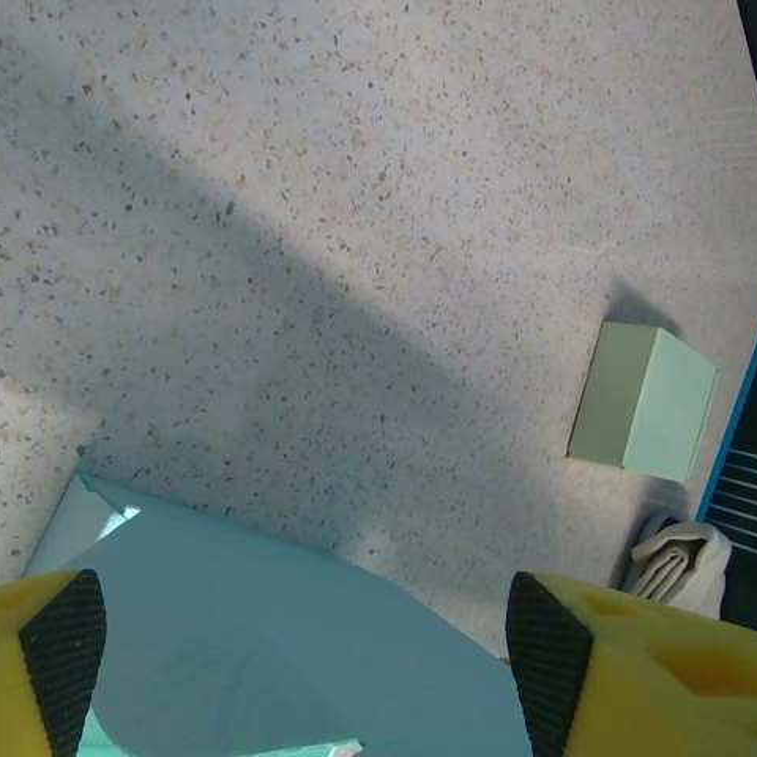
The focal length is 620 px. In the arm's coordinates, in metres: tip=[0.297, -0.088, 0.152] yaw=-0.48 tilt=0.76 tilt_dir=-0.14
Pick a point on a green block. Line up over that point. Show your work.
Green block: pixel (642, 402)
Spot straight below the gripper: (12, 406)
Error right in the picture: about 0.399 m
Error up in the picture: about -0.063 m
Picture right, in the arm's axes = (cos(yaw), sin(yaw)) = (cos(-0.48), sin(-0.48)) = (0.887, -0.462)
Picture up, in the arm's axes = (-sin(yaw), cos(yaw)) = (0.462, 0.887)
Move = error right * picture right + error up * picture up = 0.399 * (0.887, -0.462) + (-0.063) * (0.462, 0.887) = (0.325, -0.240) m
Goal = tip + move = (0.297, -0.088) + (0.325, -0.240) = (0.622, -0.328) m
Length of the move = sqrt(0.325^2 + (-0.240)^2) = 0.404 m
Already lined up (within 0.02 m)? 0.404 >= 0.02, so no
